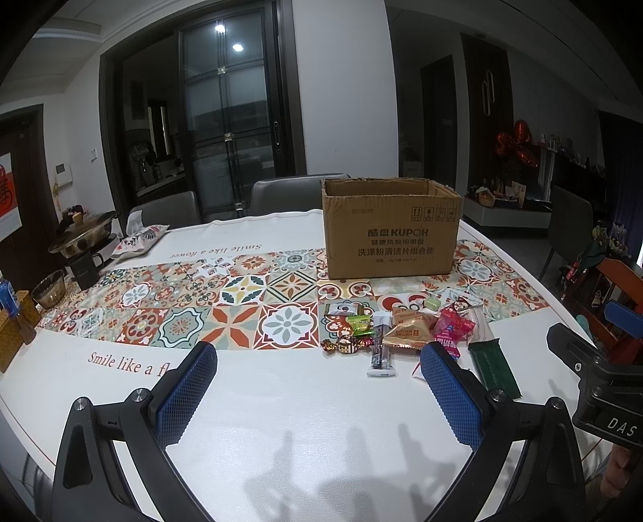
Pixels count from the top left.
Question: The surface at column 291, row 437 or the surface at column 480, row 155: which one is nearer the camera?
Answer: It's the surface at column 291, row 437.

Question: Estimate the camera's range to the surface at column 113, row 191. I need it in m.
Answer: I'd say 1.37 meters.

Question: Checking: how far is the surface at column 134, row 241 from my camera right now (m)?
Answer: It's roughly 0.61 meters from the lens.

Question: depth of the surface at column 260, row 155
I need it in m.
Answer: Somewhere near 1.47 meters.

Question: Depth comparison between the surface at column 407, row 169 and the surface at column 222, row 155: which is farther?
Answer: I'd go with the surface at column 407, row 169.

